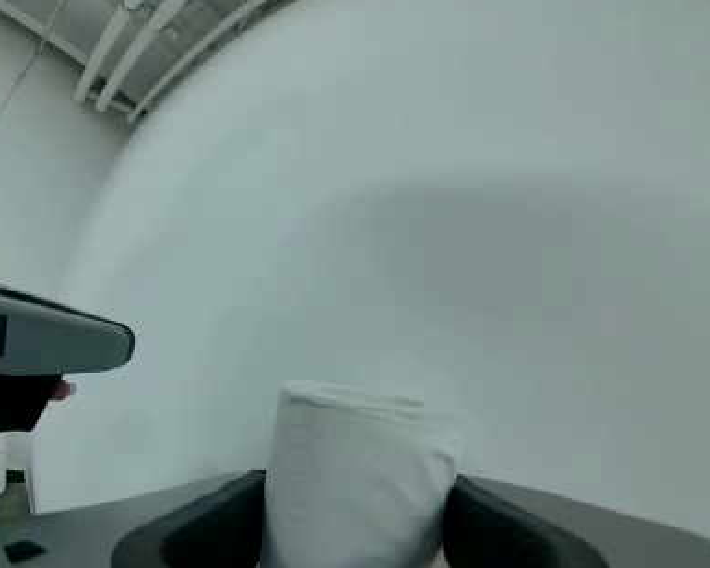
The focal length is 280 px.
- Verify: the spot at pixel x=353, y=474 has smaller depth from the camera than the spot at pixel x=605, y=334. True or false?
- true
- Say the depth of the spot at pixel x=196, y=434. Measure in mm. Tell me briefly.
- Somewhere near 191 mm.
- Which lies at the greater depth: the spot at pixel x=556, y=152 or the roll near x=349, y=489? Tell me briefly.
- The spot at pixel x=556, y=152 is farther.
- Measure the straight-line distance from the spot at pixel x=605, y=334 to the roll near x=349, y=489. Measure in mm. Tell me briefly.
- Looks like 127 mm.
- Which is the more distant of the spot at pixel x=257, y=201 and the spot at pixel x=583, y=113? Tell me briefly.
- It would be the spot at pixel x=257, y=201.
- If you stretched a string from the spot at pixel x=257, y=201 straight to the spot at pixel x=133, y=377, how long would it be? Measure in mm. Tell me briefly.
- About 256 mm, straight-line.
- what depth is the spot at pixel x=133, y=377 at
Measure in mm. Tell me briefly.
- I'd say 276 mm.
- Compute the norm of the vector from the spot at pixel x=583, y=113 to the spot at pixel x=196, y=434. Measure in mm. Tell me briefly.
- About 374 mm apart.
